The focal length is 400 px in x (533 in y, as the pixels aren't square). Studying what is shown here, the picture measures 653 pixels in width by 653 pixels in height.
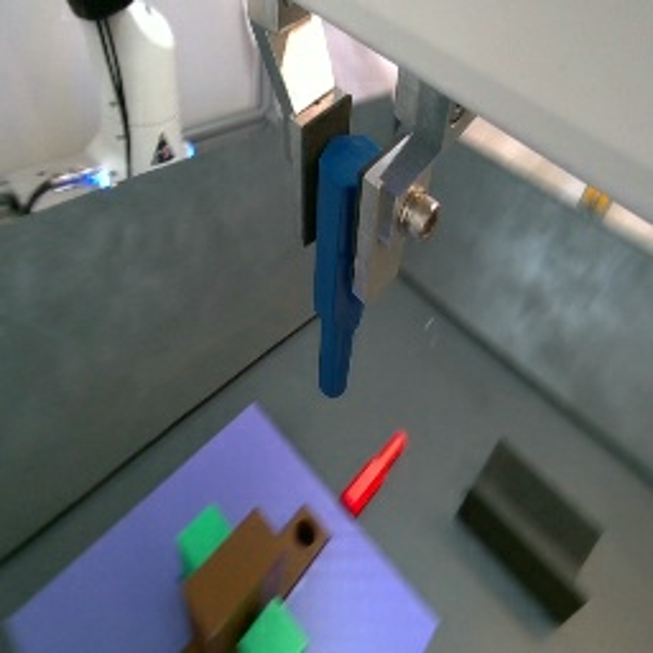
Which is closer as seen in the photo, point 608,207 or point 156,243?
point 156,243

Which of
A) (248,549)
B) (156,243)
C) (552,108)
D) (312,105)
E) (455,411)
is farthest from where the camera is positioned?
(455,411)

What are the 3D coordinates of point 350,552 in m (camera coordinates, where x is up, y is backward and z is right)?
(-0.146, -0.346, 0.028)

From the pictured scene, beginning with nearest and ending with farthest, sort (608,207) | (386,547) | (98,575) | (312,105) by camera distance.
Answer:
(312,105) < (98,575) < (386,547) < (608,207)

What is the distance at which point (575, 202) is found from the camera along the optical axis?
0.59 m

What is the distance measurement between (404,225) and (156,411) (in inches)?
15.38

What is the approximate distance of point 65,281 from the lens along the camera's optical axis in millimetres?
388

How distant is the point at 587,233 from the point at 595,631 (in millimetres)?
395

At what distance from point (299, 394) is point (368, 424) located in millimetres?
91

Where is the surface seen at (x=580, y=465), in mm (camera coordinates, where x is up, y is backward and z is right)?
(-131, -506, 334)

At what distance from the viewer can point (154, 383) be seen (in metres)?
0.44

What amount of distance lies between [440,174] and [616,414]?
14.70 inches

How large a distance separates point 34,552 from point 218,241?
0.991ft

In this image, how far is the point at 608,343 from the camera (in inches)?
21.43

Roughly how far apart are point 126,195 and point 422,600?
1.432 feet

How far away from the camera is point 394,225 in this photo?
0.376 feet

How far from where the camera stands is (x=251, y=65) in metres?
1.03

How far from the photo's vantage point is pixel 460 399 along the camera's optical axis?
544 millimetres

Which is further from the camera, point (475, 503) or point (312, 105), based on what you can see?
point (475, 503)

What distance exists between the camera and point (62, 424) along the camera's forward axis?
1.248 feet

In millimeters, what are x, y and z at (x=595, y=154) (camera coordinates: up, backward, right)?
(20, -60, 42)

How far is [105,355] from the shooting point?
0.41 metres

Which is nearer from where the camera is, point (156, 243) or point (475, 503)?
point (475, 503)
